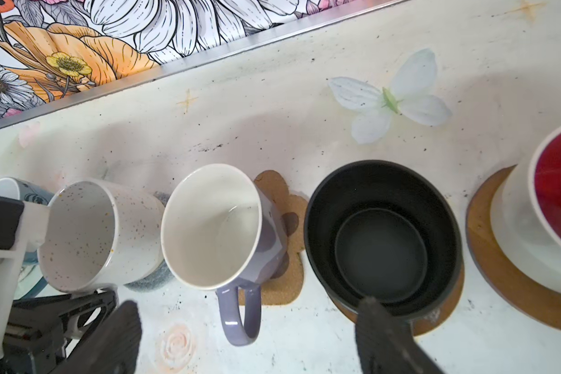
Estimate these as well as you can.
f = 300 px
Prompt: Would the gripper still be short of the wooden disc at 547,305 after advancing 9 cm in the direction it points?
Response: No

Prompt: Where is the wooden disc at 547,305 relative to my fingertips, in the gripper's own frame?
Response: Move 20.4 cm right, 9.5 cm down and 7.3 cm forward.

